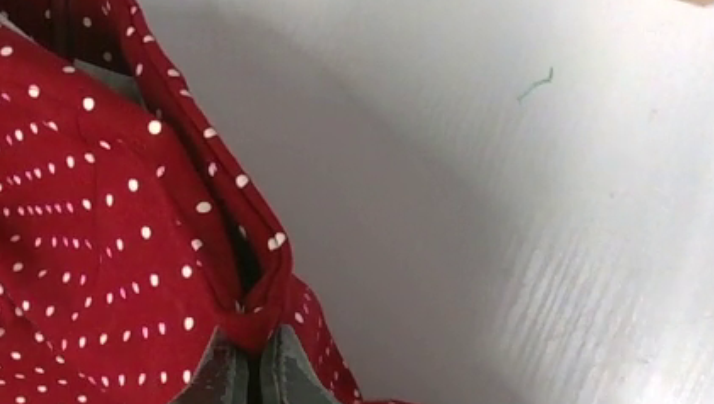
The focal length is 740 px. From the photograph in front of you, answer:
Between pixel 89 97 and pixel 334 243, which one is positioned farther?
pixel 334 243

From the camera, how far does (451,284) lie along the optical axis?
30.0 centimetres

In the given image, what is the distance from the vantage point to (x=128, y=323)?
0.214 metres

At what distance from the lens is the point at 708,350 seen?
28.6 centimetres

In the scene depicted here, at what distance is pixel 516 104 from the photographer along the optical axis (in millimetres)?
295

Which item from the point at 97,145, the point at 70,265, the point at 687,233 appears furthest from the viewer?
the point at 687,233

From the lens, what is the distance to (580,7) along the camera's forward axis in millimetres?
290

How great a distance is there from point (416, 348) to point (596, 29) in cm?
14.0

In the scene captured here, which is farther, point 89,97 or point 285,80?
point 285,80

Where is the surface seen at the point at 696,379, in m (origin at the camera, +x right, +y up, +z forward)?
(0.125, -0.067, 0.287)

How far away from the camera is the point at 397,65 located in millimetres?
301

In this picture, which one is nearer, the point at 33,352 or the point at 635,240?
the point at 33,352

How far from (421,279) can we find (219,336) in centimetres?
18.1

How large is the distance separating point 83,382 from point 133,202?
3.48 inches

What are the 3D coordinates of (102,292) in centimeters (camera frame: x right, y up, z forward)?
(-8.1, -2.9, 22.3)

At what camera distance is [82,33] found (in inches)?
9.89

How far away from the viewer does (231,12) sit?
0.312 meters

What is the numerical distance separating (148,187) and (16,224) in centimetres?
9.2

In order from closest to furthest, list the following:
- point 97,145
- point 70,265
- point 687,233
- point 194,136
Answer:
point 194,136 < point 97,145 < point 70,265 < point 687,233

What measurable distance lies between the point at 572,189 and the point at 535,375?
74 mm

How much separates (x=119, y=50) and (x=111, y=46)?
1.0cm

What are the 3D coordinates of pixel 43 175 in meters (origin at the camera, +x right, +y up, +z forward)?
(-0.102, 0.009, 0.228)

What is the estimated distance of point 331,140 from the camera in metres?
0.307
